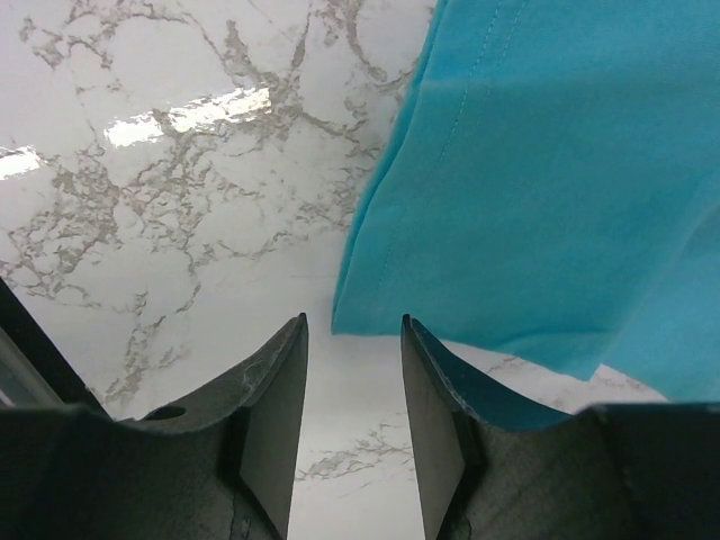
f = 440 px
* **approach-axis distance from the fingertips to the teal cloth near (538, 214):** 3.0 centimetres.
* **the teal cloth side-to-side offset from the fingertips:** 6.4 centimetres to the right.
